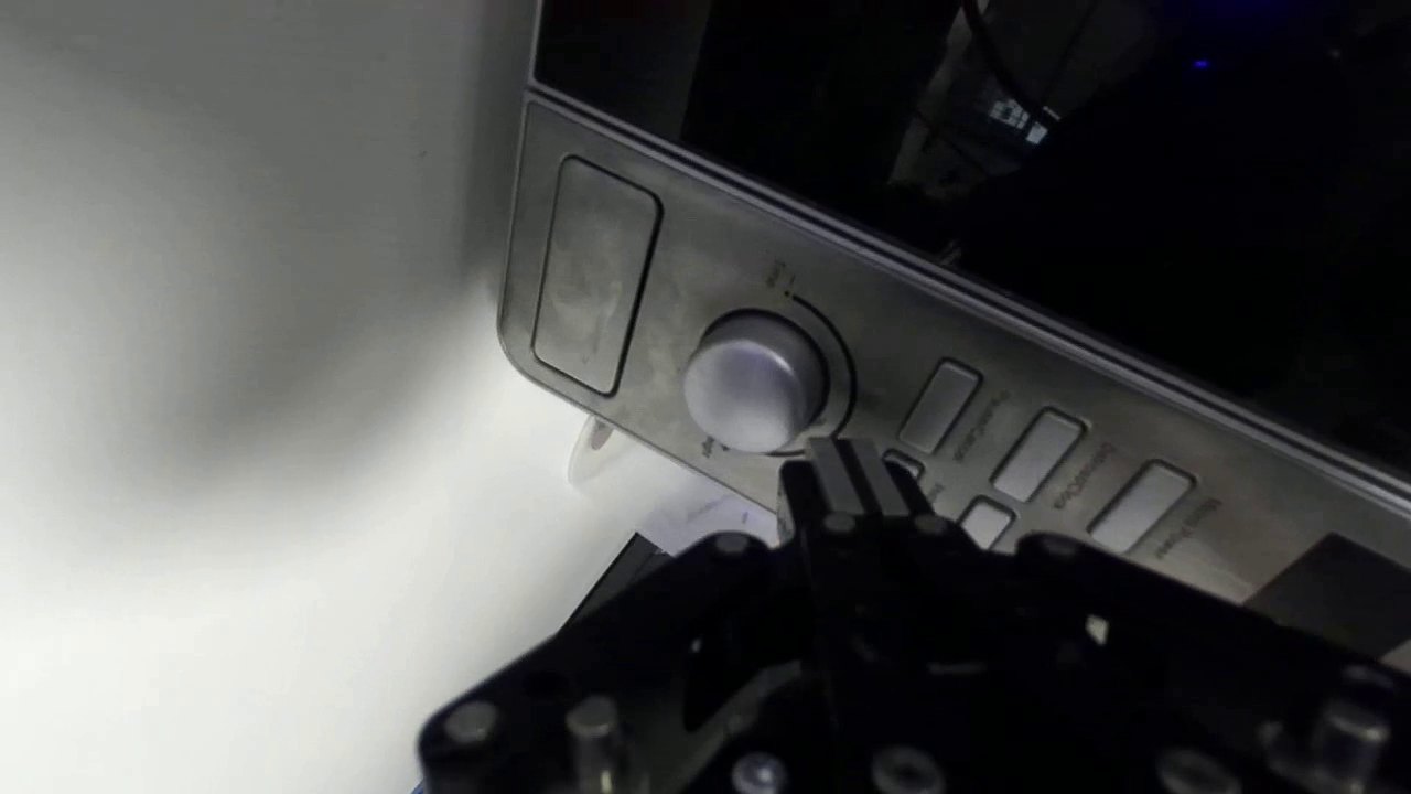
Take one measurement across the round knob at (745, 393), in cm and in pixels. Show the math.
Actual span: about 3.4 cm
Opposite edges: (708, 435), (801, 333)
Apparent span = sqrt((801 - 708)^2 + (435 - 333)^2) = 138 px
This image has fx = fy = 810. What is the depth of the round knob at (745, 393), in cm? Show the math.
Distance = focal length * actual span / apparent span = 810 * 3.4 / 138 = 20.0 cm
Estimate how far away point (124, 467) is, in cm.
16.1
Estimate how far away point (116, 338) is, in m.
0.15
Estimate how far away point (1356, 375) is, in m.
0.14
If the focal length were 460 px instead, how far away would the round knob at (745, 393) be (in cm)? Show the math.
Distance = focal length * actual span / apparent span = 460 * 3.4 / 138 = 11.3 cm
